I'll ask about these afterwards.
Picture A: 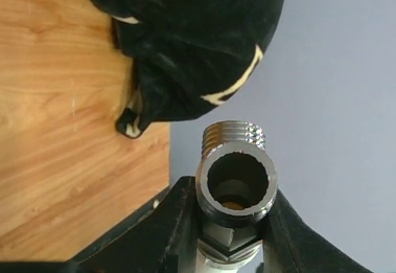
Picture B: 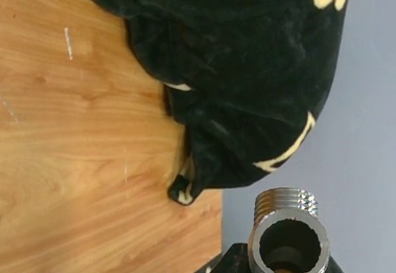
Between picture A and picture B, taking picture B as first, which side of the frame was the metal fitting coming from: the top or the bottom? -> The bottom
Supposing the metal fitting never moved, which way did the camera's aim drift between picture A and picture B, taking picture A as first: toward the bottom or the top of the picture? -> The top
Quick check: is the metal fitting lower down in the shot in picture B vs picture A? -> Yes
